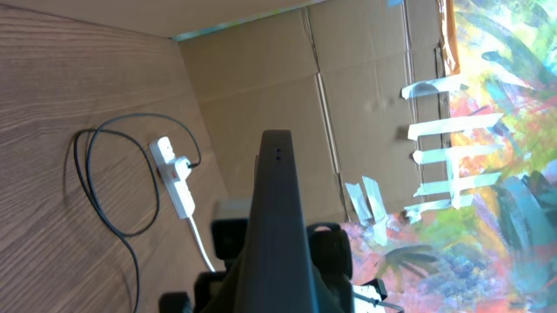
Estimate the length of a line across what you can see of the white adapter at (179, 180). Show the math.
Real span ≈ 20.5 cm
Edge pixels: (161, 137), (193, 211)
Span in pixels = √((193 − 161)² + (211 − 137)²) = 81 px
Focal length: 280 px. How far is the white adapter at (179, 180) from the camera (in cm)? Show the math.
Distance = focal length × real span / span in pixels = 280 × 20.5 / 81 = 70.9 cm
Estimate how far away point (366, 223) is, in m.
1.15
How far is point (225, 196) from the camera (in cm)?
108.7
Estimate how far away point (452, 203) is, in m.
1.10
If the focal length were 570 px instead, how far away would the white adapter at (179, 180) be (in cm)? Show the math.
Distance = focal length × real span / span in pixels = 570 × 20.5 / 81 = 144.3 cm
